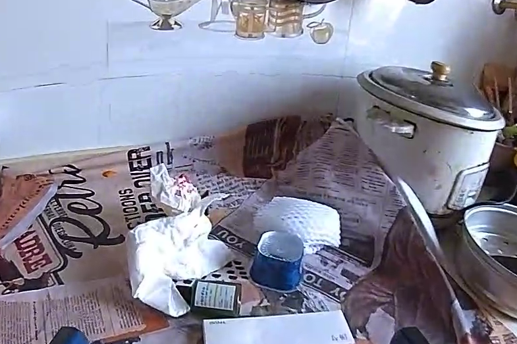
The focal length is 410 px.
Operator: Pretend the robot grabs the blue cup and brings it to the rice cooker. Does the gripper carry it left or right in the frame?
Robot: Right
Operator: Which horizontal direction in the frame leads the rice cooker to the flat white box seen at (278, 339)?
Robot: Left
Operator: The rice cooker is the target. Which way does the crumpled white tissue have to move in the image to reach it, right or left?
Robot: Right
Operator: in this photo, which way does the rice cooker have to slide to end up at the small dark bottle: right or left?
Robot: Left
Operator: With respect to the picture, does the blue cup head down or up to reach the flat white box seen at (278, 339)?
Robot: Down
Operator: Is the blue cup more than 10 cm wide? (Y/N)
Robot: N
